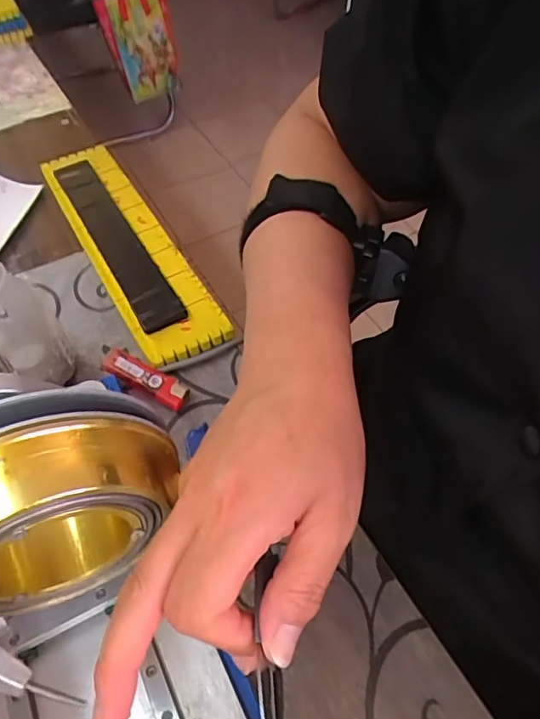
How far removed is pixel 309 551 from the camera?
209mm

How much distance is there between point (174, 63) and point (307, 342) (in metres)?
1.74

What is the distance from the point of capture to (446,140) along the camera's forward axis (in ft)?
0.87

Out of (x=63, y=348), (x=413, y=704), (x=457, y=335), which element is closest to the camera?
(x=457, y=335)

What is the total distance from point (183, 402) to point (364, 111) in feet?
0.81

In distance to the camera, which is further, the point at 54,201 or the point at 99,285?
the point at 54,201

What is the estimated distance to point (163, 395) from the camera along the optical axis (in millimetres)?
435

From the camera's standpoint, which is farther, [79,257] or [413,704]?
[79,257]

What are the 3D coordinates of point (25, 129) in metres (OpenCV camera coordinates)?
(-0.323, -0.302, 0.710)

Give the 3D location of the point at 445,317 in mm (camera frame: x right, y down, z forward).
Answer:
(84, -20, 256)

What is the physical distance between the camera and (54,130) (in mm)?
736

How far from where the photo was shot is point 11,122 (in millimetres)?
713

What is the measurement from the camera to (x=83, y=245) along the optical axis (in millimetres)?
562

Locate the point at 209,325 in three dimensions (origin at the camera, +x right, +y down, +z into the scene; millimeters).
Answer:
(-54, -30, 475)

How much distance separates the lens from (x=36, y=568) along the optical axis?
0.24 meters

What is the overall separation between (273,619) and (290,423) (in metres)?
0.08

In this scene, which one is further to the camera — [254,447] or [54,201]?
[54,201]

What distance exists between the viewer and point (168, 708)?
0.937 ft

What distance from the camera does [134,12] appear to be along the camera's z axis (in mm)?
1565

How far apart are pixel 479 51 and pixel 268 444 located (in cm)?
19.9

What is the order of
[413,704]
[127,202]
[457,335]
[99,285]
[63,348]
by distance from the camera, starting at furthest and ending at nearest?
[127,202], [99,285], [63,348], [413,704], [457,335]

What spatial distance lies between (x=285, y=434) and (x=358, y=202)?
191mm

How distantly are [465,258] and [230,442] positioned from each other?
0.13m
